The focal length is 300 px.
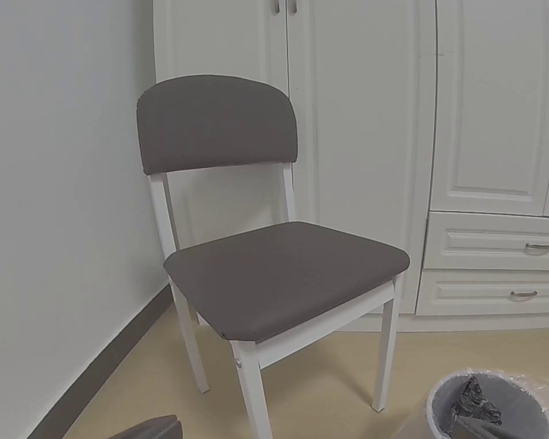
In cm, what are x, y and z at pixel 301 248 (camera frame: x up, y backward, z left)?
(-5.6, -58.9, -5.3)

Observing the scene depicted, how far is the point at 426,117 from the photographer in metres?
0.752

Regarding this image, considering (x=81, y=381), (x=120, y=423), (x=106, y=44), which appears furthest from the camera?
(x=106, y=44)

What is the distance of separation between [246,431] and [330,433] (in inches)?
8.17

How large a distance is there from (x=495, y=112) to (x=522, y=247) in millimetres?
427

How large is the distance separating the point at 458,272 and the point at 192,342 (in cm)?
82.4

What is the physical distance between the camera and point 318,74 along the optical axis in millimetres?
781

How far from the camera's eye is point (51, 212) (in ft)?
2.391

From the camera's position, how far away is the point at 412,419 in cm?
39.4

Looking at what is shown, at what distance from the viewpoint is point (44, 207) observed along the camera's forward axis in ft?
2.319

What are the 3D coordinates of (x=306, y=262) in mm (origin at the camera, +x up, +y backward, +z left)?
(-75, -518, -55)

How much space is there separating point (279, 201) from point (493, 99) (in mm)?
681

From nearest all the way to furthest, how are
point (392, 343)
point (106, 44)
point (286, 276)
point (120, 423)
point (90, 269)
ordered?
point (286, 276) → point (392, 343) → point (120, 423) → point (90, 269) → point (106, 44)

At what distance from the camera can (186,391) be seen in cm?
76.6

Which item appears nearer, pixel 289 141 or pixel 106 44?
pixel 289 141

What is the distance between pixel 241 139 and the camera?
70.2 cm

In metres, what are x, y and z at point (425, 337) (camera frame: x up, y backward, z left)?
(-0.398, -0.898, -0.522)

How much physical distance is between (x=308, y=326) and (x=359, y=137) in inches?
22.68

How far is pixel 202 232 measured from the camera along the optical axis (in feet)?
3.154

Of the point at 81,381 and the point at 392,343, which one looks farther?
the point at 81,381

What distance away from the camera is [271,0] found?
749mm

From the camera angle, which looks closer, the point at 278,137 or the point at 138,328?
the point at 278,137

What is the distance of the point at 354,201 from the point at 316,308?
0.522 metres
